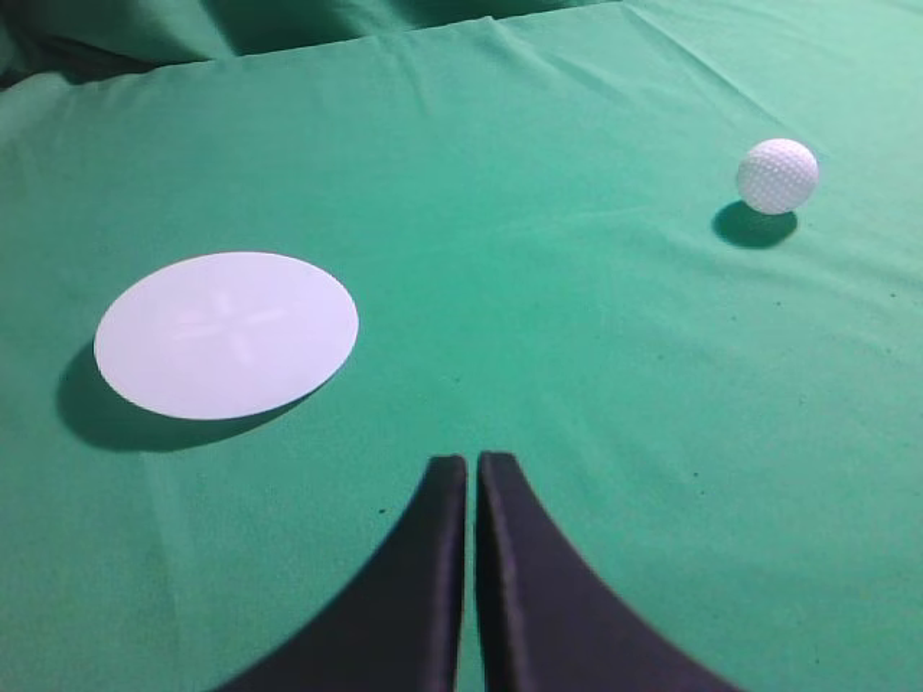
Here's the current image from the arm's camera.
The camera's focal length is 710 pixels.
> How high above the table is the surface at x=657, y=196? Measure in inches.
0.0
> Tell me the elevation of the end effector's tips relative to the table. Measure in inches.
4.7
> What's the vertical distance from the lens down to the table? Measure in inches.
8.7
